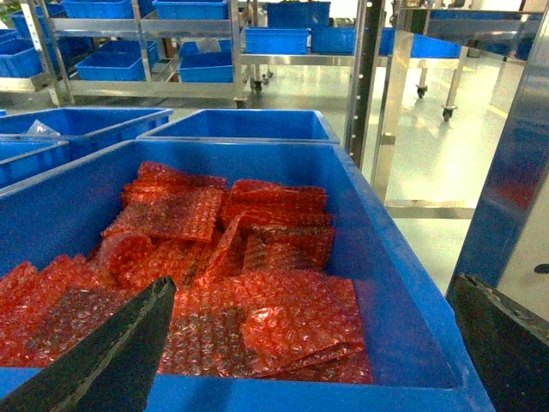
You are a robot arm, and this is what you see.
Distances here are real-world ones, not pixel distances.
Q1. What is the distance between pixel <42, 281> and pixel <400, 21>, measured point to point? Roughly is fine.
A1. 0.75 metres.

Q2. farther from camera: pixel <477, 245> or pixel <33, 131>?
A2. Pixel <33, 131>.

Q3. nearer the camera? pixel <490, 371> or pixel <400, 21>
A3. Pixel <490, 371>.

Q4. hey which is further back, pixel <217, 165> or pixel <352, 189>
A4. Pixel <217, 165>.

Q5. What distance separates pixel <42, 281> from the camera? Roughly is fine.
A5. 0.28 metres.

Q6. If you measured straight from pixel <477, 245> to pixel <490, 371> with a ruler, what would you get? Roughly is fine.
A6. 0.19 metres.

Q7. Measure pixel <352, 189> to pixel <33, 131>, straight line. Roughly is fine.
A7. 0.80 metres.

